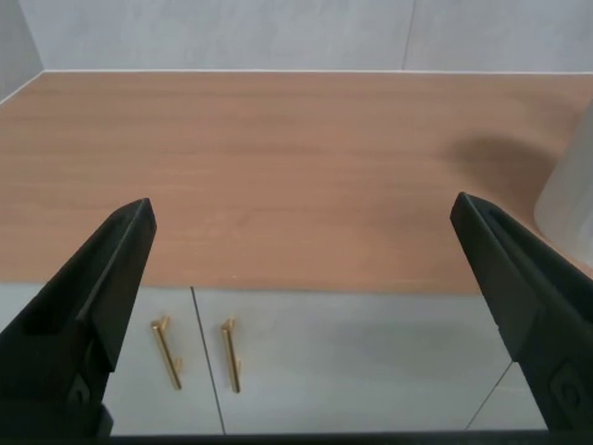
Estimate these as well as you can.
What is the depth value of the light wooden countertop at (251, 161)?
Answer:
22.5in
What is the depth value of the spot at pixel (215, 97)?
Answer:
29.5in
What is the depth value of the spot at pixel (399, 364)?
Answer:
20.9in
What is the depth value of the spot at pixel (431, 367)?
Answer:
21.2in
What is the depth value of the spot at pixel (203, 392)?
Answer:
23.9in
What is the depth value of the spot at pixel (465, 304)?
Answer:
16.9in
what is distance of the spot at pixel (434, 354) to the camera
Answer:
20.1in
